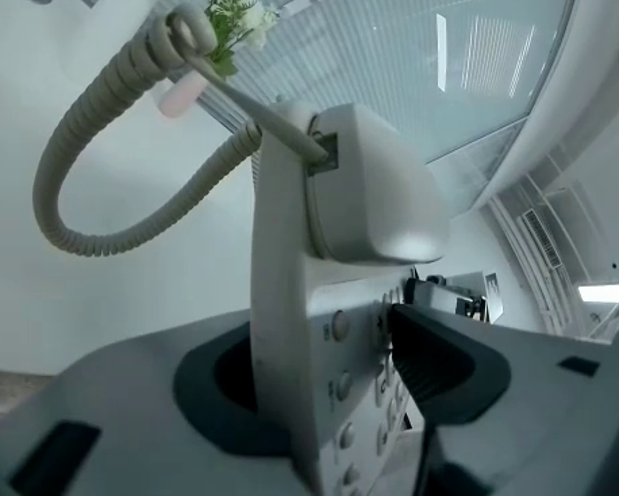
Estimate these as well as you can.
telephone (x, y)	(x=319, y=314)
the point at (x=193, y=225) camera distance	37.2 centimetres.
